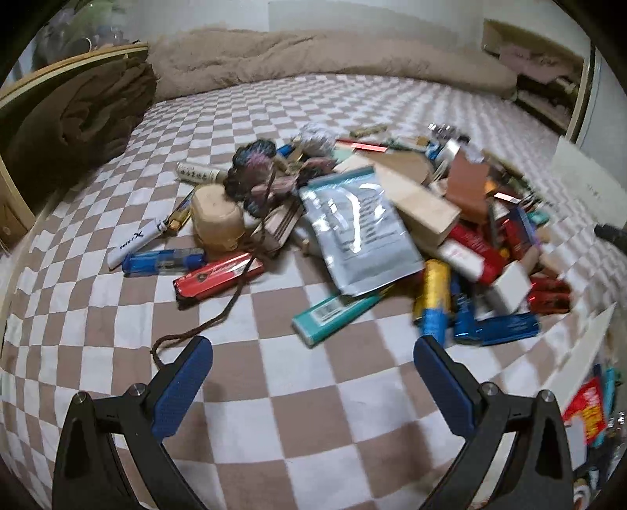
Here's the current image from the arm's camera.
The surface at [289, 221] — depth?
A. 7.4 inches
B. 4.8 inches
A
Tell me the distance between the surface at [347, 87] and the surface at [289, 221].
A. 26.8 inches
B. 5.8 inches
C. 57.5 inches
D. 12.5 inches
A
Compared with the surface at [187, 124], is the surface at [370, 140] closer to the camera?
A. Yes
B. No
A
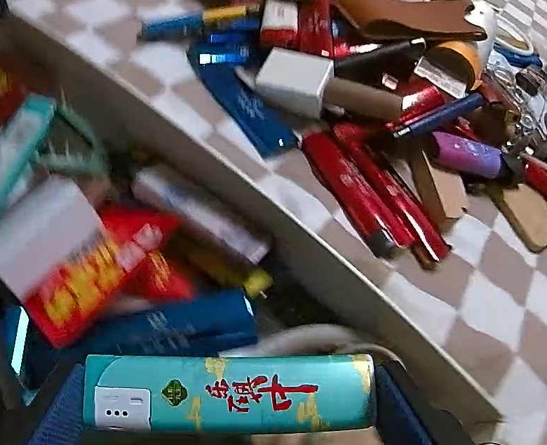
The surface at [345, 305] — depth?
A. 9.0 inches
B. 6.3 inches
B
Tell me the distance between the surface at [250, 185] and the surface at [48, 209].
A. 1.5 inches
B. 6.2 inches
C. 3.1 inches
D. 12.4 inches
C
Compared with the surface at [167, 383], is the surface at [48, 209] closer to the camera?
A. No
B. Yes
A
